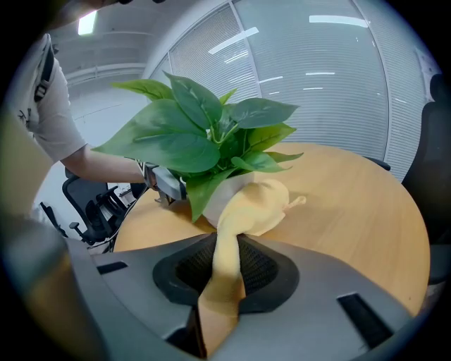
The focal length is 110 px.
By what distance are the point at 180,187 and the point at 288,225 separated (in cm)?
17.6

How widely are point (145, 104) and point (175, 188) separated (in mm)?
2765

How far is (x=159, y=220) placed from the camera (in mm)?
226

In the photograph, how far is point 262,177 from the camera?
1.018 feet

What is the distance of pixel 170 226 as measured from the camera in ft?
0.660

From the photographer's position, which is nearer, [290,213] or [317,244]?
[317,244]

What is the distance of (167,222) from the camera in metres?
0.215

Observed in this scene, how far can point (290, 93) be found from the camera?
62.6 centimetres

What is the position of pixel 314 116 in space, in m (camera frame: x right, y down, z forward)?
(0.675, -0.491, 0.606)

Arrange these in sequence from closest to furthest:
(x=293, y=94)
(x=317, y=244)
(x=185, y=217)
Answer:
(x=317, y=244) → (x=185, y=217) → (x=293, y=94)

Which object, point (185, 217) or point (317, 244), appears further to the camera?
point (185, 217)

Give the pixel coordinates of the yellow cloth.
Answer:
(257, 205)

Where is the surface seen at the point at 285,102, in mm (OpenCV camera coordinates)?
(475, -623, 682)

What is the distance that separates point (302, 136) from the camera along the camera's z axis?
2.413 ft

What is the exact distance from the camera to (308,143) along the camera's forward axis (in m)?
0.578

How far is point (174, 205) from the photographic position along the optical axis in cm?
27.6

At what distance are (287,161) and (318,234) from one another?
31.8 cm

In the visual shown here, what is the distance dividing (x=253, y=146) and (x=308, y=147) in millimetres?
585
